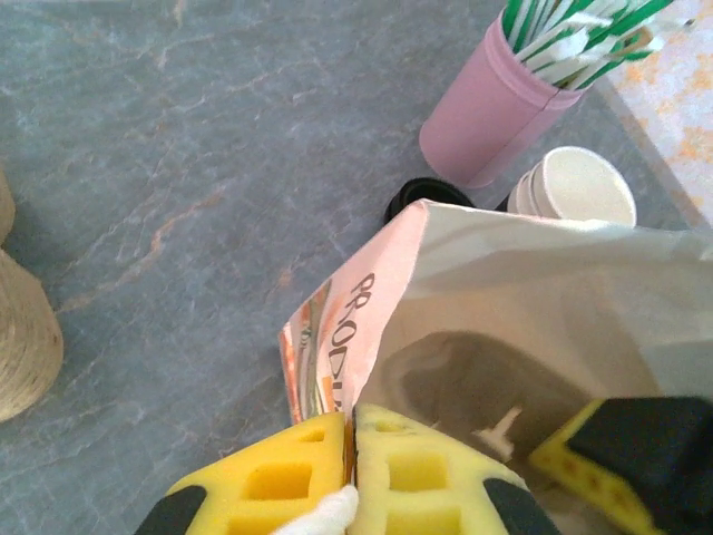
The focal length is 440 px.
Question: Say how far the point at (250, 412) is from the point at (71, 89). Answer in metres.
Answer: 0.34 m

Question: Give the depth of the twine ball at pixel (22, 334) relative to the camera. Answer in metres.
Answer: 0.22 m

Question: Between the point at (250, 412) and the point at (149, 61), which is further from where the shot was taken?
Answer: The point at (149, 61)

Question: Can you estimate how far the point at (359, 424) is from the twine ball at pixel (22, 334) (metres)?
Answer: 0.22 m

Question: Is the camera more than 0.1 m away from the point at (42, 357)?
Answer: Yes

Question: Estimate how far from the lens the point at (359, 424) is. Answer in metres.
Answer: 0.08 m

Question: How far is the point at (42, 357) from the point at (211, 356) (metres)?
Answer: 0.12 m

